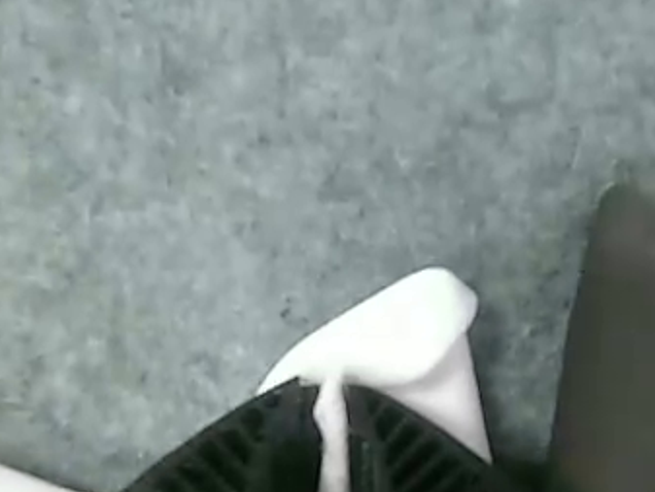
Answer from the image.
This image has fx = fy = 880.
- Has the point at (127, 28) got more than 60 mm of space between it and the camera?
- Yes.
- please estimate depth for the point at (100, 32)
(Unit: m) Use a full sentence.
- Measured from the camera, the point at (100, 32) is 0.121 m away.
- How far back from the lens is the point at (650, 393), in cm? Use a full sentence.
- From the lens, the point at (650, 393) is about 10.3 cm away.
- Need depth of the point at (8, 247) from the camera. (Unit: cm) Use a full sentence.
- The distance between the lens and the point at (8, 247) is 12.6 cm.
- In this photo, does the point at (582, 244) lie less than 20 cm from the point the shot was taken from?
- Yes.
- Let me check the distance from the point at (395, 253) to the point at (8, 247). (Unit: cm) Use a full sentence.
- In the real scene, the point at (395, 253) and the point at (8, 247) are separated by 5.4 cm, point to point.
